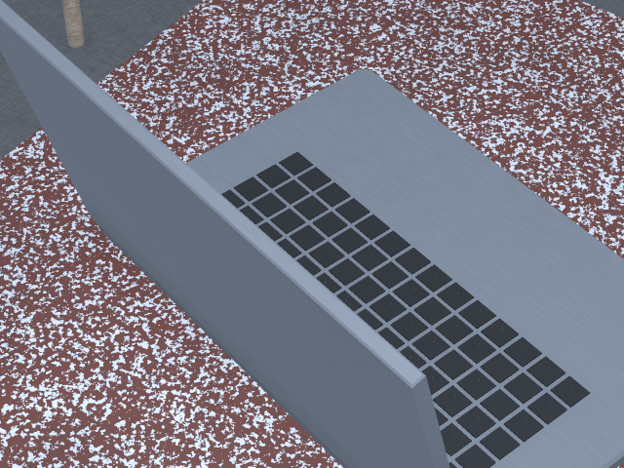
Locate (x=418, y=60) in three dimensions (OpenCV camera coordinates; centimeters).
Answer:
(7.8, -12.6, 107.8)

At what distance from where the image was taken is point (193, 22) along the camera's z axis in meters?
1.11

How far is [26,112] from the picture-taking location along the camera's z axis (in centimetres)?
241.4

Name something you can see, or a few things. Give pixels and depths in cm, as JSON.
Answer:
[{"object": "laptop", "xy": [382, 247], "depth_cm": 93.0}]

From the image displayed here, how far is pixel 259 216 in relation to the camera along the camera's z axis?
947mm

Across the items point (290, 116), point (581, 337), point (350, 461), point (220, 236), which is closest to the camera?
point (220, 236)

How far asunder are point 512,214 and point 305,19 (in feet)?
0.83

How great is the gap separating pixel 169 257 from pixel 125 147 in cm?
11.6

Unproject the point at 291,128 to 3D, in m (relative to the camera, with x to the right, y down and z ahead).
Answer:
(-0.014, -0.072, 1.008)

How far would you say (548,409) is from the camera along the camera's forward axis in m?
0.84

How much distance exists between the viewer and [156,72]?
1066 mm

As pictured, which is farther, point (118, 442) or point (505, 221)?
point (505, 221)

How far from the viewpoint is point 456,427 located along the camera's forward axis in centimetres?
83.3

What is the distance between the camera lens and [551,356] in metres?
0.87

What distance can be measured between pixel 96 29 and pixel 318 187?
1675 mm

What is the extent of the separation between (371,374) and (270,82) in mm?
459

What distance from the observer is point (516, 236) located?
3.080 feet

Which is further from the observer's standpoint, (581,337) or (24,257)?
(24,257)
